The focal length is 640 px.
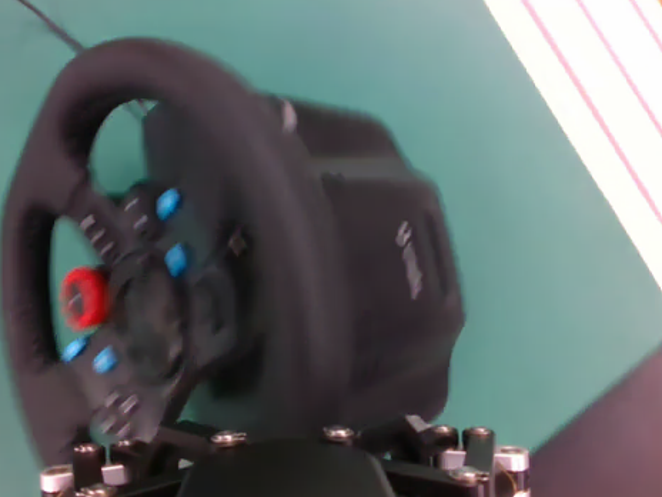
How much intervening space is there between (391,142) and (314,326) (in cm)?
24.9

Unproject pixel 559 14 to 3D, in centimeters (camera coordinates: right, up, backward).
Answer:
(18.9, 19.3, -55.3)

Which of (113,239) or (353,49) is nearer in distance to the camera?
(113,239)

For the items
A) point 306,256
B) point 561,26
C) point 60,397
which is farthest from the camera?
point 561,26

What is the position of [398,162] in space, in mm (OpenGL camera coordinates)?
(47, 60, -453)

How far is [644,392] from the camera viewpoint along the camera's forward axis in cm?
52.7

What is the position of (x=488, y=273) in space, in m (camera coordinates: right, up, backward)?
(0.126, -0.020, -0.525)

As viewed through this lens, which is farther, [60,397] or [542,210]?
[542,210]

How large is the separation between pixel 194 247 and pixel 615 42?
42.8cm

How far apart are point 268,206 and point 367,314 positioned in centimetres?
14.1

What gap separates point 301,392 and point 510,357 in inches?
12.50

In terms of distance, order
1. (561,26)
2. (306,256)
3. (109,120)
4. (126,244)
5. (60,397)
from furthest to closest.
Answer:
(561,26)
(109,120)
(60,397)
(126,244)
(306,256)

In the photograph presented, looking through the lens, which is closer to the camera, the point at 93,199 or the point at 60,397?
the point at 93,199

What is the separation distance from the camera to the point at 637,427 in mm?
523

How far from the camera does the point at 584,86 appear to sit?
54.9 centimetres

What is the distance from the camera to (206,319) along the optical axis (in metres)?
0.30

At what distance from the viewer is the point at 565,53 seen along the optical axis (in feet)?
1.81

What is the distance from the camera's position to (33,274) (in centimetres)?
40.0

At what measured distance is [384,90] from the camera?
0.53m

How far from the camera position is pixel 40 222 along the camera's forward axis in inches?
15.35

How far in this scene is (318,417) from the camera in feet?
0.81

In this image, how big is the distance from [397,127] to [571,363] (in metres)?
0.23
